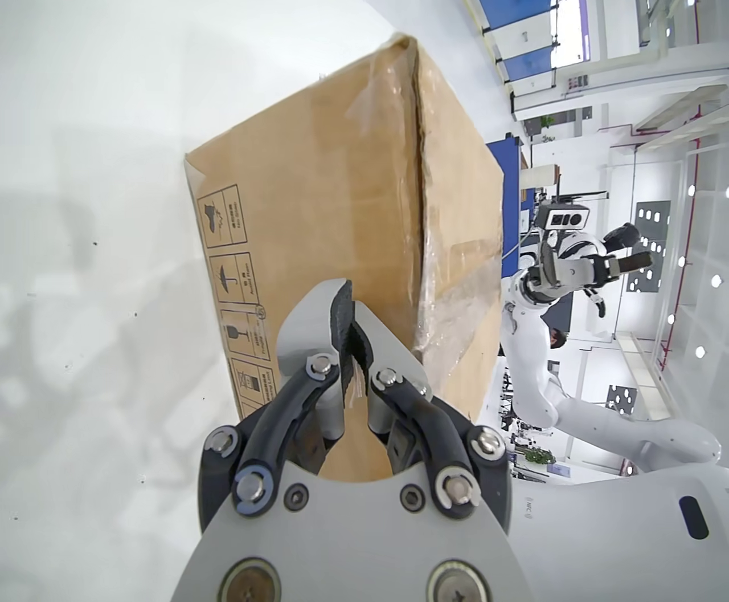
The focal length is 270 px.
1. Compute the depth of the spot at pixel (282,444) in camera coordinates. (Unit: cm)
6.7
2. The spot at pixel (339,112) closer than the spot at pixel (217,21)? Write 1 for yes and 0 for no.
1
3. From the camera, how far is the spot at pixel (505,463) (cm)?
6.6
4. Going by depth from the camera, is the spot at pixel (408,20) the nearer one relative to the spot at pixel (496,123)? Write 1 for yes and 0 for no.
1
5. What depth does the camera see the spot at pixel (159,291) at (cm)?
16.9
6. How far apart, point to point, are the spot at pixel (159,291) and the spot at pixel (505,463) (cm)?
19.7
